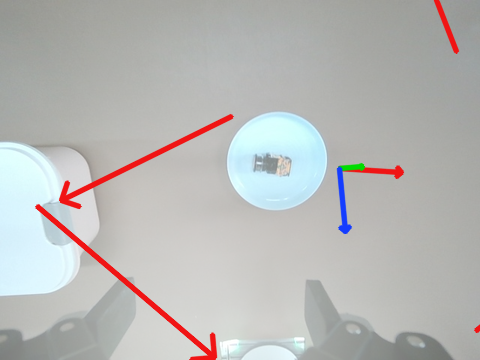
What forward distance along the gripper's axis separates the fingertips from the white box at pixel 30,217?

250 millimetres

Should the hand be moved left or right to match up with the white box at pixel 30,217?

Left

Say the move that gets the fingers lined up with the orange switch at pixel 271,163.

68 millimetres to the right; 49 millimetres up

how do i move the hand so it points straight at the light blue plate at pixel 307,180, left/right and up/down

141 millimetres to the right; 15 millimetres up

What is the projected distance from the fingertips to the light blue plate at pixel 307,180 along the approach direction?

398 millimetres

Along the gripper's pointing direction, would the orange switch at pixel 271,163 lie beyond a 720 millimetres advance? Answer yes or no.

No

